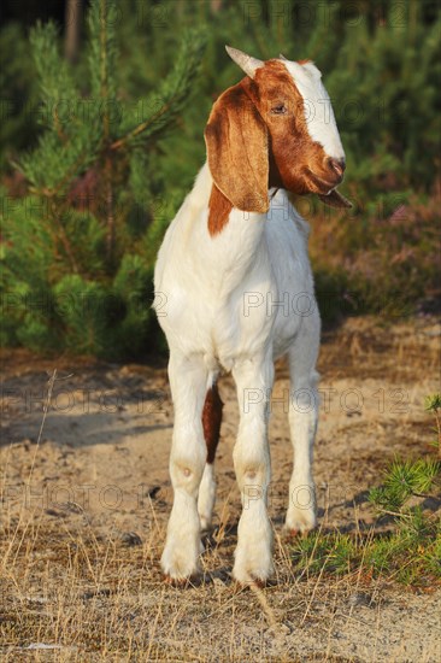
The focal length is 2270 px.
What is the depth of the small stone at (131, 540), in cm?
1048.4
